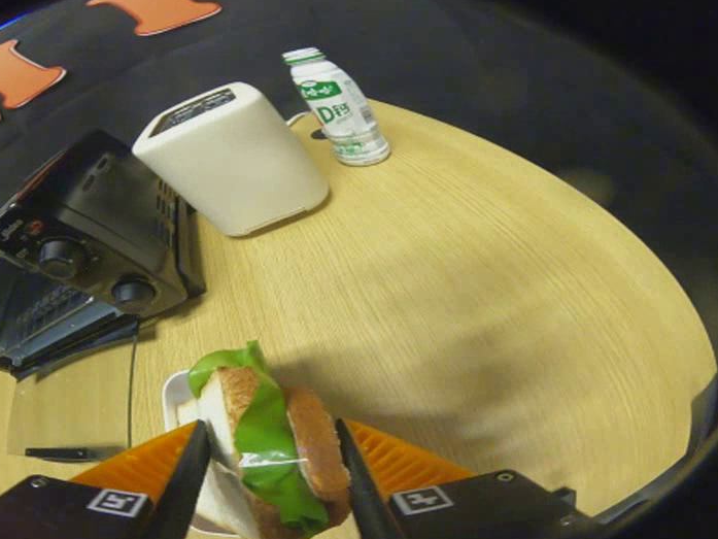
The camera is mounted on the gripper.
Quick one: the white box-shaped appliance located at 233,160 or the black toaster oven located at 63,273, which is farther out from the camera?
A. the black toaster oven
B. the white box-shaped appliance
B.

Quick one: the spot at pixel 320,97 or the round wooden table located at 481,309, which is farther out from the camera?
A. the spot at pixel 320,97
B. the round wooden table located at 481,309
A.

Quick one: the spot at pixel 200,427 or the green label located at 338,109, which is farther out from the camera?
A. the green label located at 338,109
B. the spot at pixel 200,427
A.

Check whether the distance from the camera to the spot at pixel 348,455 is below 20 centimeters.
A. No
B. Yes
B.

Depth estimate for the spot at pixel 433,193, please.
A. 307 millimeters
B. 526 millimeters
A.

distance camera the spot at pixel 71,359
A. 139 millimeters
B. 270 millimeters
B.

